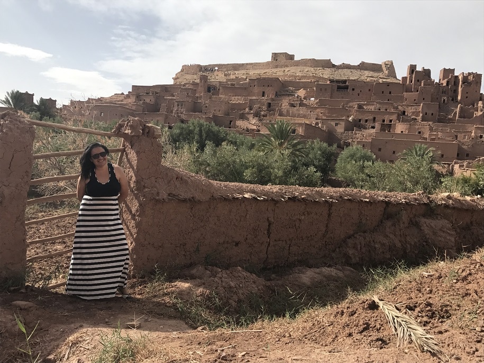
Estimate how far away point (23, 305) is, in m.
2.96
